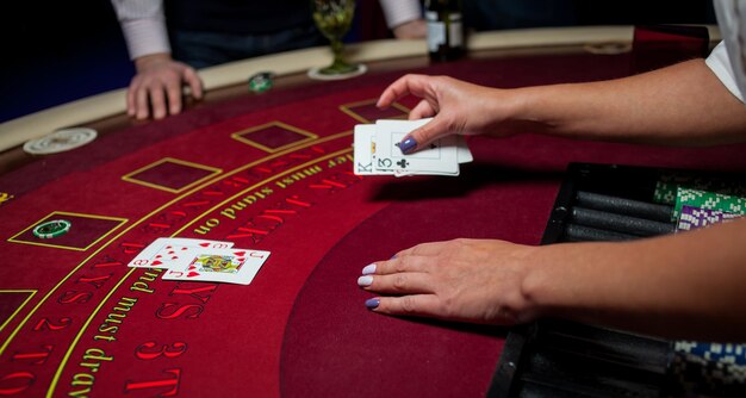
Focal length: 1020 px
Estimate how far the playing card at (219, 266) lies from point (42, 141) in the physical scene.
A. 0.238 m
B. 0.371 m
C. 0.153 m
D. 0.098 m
B.
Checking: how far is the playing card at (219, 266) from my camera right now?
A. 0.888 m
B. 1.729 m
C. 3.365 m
A.
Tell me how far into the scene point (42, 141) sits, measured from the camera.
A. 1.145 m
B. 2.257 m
A.
